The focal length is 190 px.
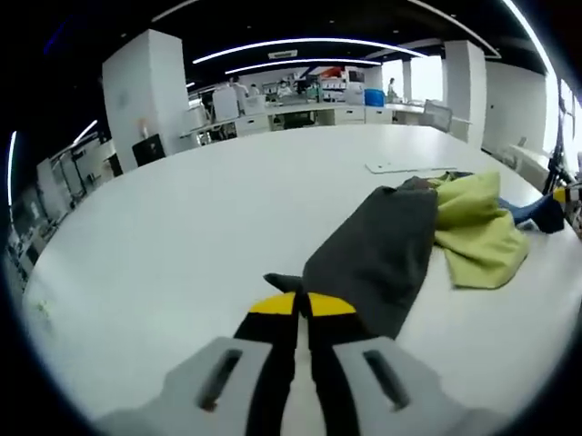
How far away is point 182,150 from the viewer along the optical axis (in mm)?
2157

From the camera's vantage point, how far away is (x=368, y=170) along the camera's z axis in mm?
418

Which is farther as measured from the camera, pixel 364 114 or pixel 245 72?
pixel 245 72

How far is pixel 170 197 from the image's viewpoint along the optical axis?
0.42 metres

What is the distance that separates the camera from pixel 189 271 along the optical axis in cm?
21.9

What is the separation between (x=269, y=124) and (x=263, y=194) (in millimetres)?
2004

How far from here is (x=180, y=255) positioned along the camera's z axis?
244mm

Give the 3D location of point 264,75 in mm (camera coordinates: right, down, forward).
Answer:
(-1135, -4536, 4969)

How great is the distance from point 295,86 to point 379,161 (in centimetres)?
609.0

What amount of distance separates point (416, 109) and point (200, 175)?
3363mm

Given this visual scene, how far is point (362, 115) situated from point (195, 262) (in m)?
2.44

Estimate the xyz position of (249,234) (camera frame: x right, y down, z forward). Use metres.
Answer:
(-0.072, 0.028, 0.273)

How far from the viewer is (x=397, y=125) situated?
0.88 metres

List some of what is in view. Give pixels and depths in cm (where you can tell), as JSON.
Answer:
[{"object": "white desk", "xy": [182, 236], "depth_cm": 28.1}, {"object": "garment", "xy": [382, 250]}]

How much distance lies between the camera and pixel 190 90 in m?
4.39

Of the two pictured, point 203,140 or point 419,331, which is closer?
point 419,331

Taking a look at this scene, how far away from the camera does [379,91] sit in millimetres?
2063

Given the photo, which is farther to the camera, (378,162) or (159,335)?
(378,162)
